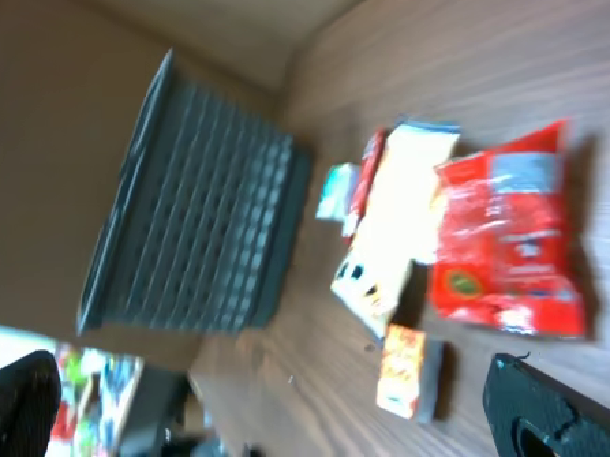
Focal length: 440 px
1. How long is the snack bag at 502,288?
137 mm
2. Quick one: depth of the snack bag at 502,288?
321 mm
